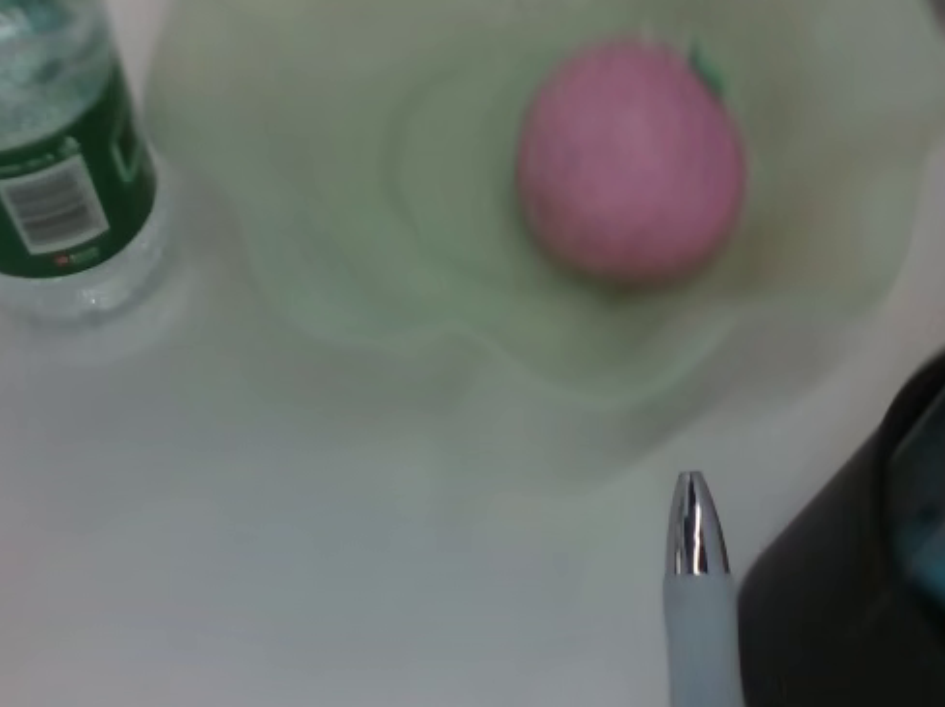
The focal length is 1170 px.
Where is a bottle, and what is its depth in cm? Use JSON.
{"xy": [14, 128], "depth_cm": 26.5}
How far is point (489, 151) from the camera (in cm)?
36.7
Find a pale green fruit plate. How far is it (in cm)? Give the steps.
Position in the image: (323, 225)
Edge pixels: (196, 171), (920, 171)
Apparent span = 920 - 196 = 724 px
Physical span ≈ 20.4 cm
Distance = focal length · physical span / apparent span = 1170 · 20.4 / 724 = 33.0 cm
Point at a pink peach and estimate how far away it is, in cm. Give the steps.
Position in the image: (630, 155)
Edge pixels: (630, 41), (630, 281)
Apparent span = 281 - 41 = 240 px
Physical span ≈ 6.5 cm
Distance = focal length · physical span / apparent span = 1170 · 6.5 / 240 = 31.7 cm
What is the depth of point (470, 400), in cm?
33.6
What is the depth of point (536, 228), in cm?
33.6
